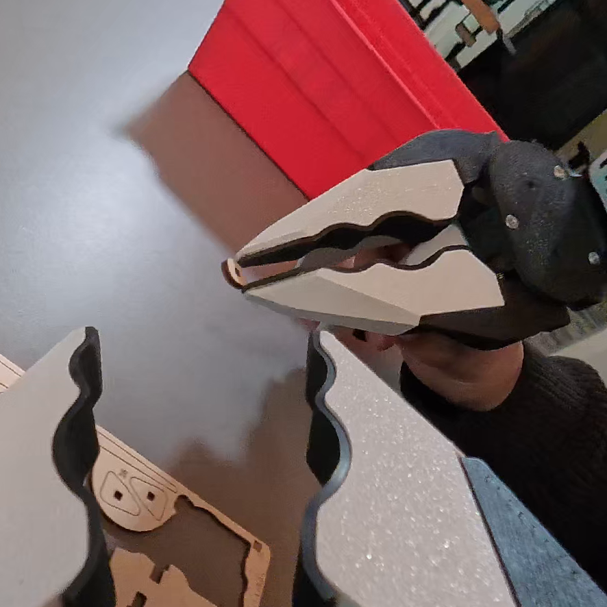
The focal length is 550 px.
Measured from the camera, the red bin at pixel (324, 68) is 41 centimeters away.
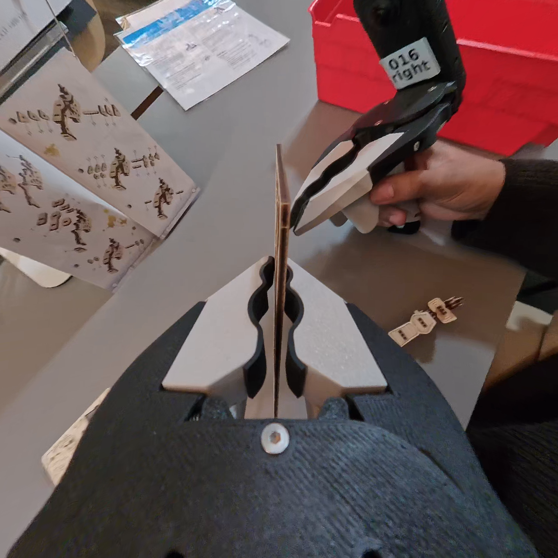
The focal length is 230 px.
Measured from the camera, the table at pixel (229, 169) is 34 centimeters away.
